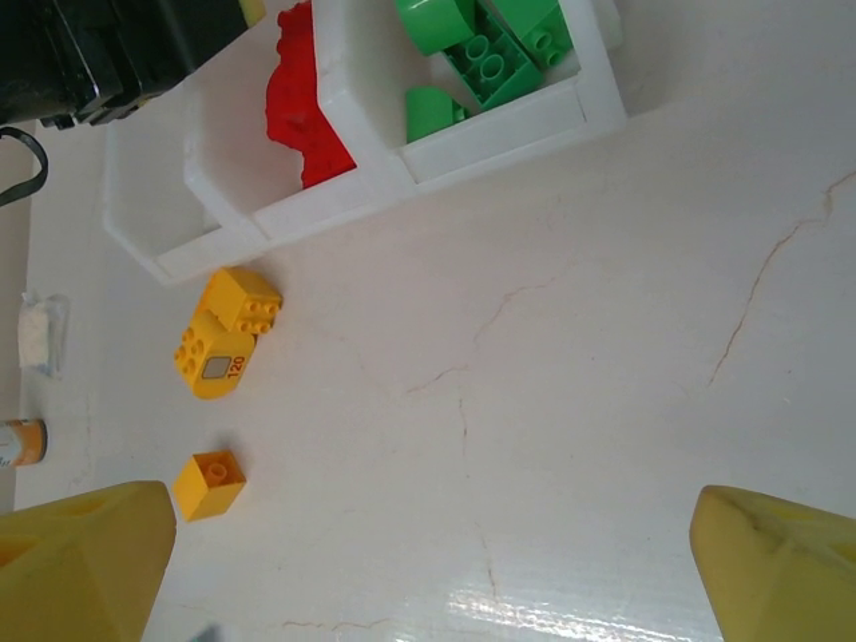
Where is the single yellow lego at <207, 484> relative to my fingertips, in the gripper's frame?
15.6 cm left; 19.6 cm down; 20.6 cm forward

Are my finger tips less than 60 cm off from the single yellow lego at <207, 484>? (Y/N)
Y

